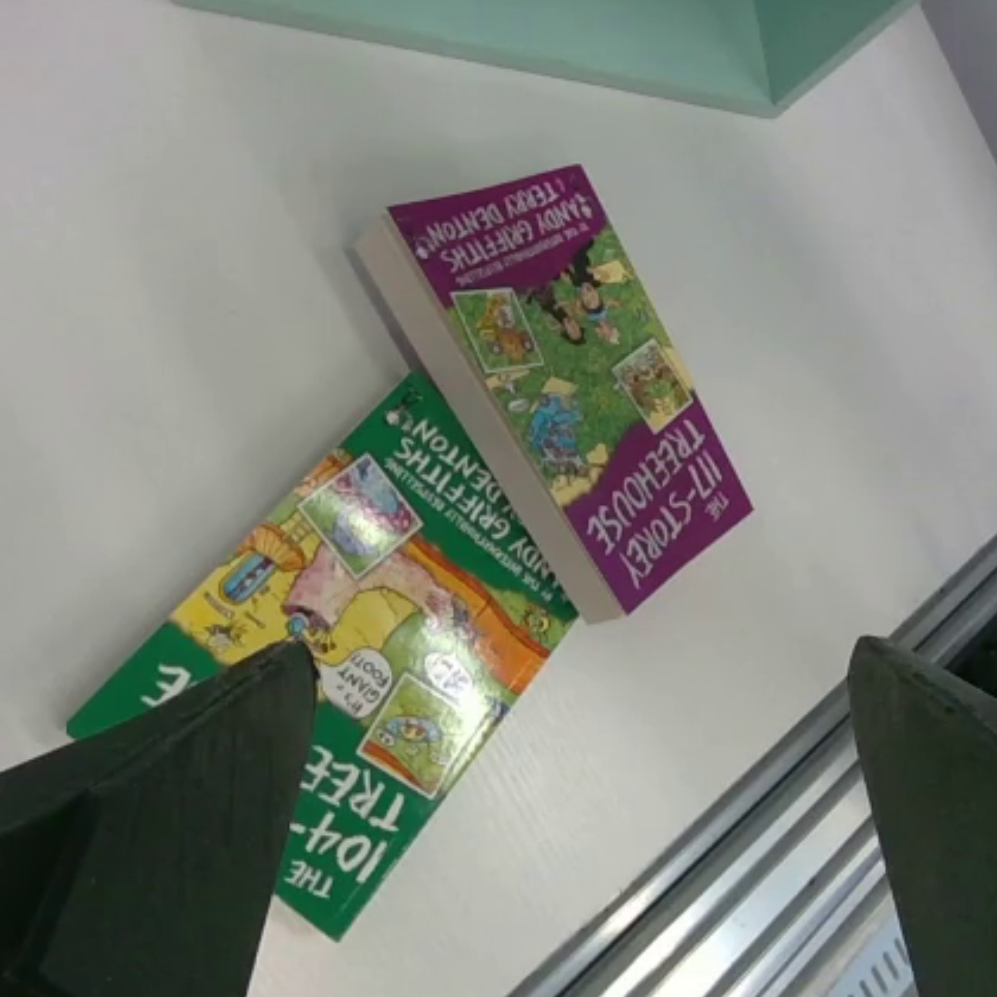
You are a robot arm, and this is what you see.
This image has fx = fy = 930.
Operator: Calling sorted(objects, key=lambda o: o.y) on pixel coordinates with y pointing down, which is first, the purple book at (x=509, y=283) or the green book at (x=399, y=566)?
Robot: the purple book
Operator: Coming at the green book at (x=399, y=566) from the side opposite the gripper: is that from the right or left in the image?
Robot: left
